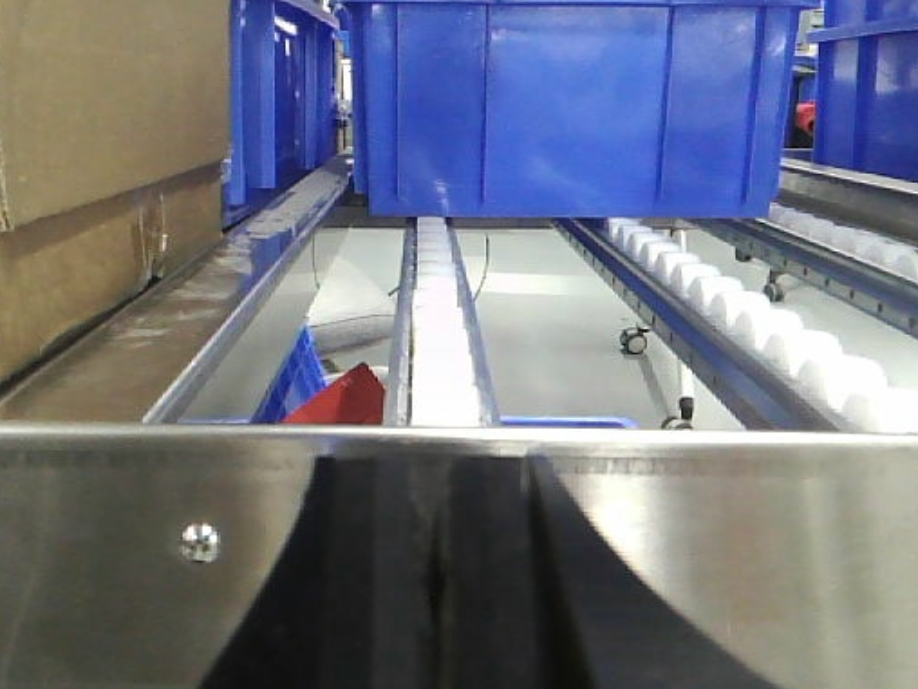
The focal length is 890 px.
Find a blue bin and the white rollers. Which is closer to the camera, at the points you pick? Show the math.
Blue bin: pixel (566, 94), depth ~ 66.7 cm
White rollers: pixel (749, 322), depth ~ 42.3 cm
Comparison: 42.3 < 66.7
Closer: white rollers
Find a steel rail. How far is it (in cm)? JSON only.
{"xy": [62, 537], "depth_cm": 20.8}
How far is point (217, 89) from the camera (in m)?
0.467
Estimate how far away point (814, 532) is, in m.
0.207
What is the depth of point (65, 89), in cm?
29.5
